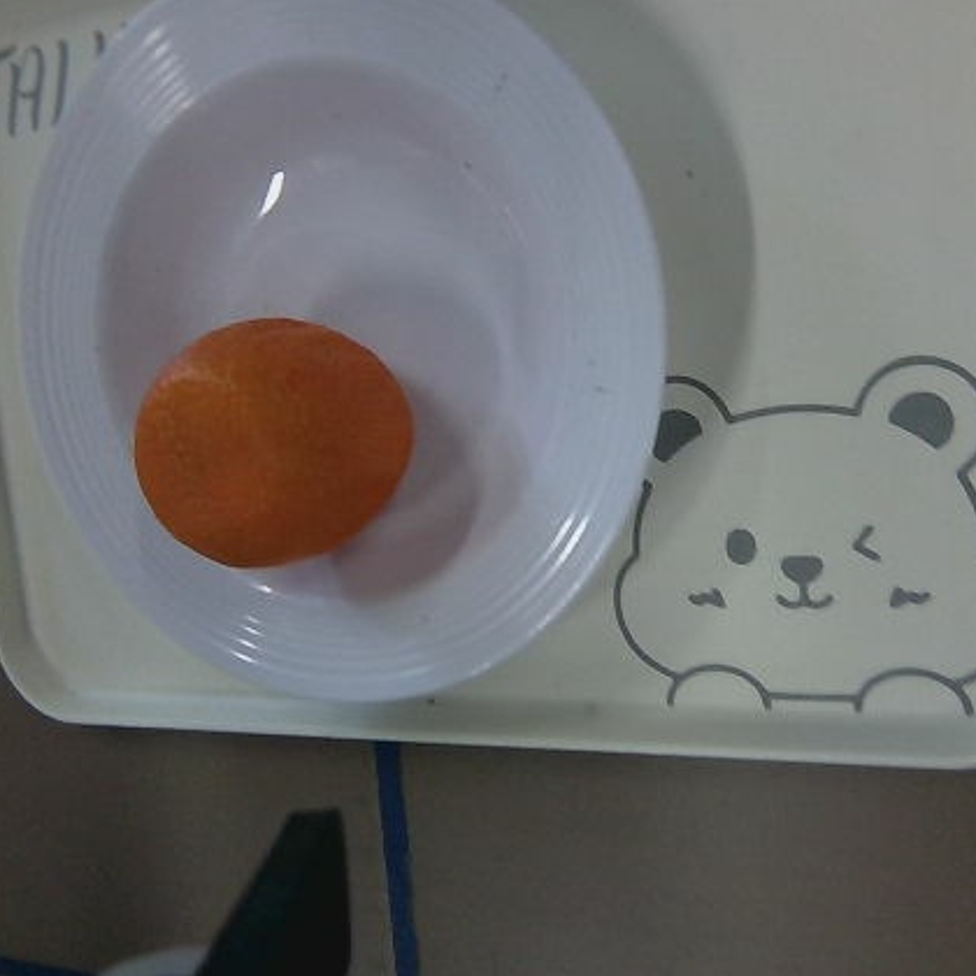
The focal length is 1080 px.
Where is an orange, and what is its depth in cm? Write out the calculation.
Pixel: (275, 426)
Opposite edges: (135, 442), (412, 442)
Span in pixels = 412 - 135 = 277 px
Real span ~ 7.8 cm
Distance = focal length * real span / span in pixels = 1080 * 7.8 / 277 = 30.4 cm
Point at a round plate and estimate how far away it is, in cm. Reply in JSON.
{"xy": [321, 135], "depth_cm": 34.1}
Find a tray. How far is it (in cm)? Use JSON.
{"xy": [812, 56], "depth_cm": 29.2}
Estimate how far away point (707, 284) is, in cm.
31.0
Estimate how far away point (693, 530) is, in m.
0.320
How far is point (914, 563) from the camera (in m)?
0.297
